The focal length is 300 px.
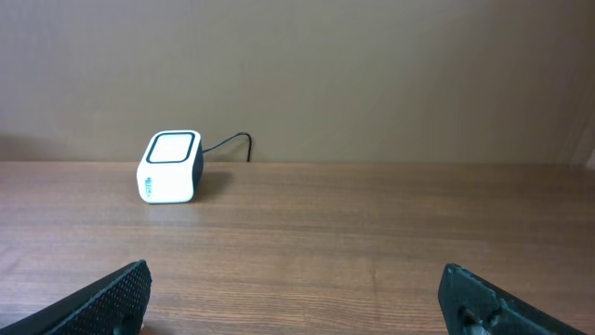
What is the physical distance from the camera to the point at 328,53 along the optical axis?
54.8cm

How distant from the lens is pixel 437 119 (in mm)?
590

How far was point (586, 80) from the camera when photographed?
0.542 m

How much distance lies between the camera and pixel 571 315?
0.963 feet

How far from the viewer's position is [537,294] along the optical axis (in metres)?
0.316

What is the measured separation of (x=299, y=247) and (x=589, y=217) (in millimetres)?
430

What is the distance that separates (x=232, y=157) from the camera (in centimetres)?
65.2

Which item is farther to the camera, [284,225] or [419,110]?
[419,110]

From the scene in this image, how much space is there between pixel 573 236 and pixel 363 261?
29.0 centimetres

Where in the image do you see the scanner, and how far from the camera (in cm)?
(171,167), 48.0 cm

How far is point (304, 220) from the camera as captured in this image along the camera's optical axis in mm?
448

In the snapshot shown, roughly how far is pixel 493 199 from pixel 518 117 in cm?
20.5

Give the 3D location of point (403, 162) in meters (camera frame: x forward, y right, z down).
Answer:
(0.631, 0.228, -0.009)

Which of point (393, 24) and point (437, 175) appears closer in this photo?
point (393, 24)

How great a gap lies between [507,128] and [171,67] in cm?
66.6

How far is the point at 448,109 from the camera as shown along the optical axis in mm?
580

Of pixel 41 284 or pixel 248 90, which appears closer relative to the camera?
pixel 41 284

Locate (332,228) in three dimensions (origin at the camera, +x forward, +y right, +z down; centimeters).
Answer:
(42.8, 5.4, 8.7)
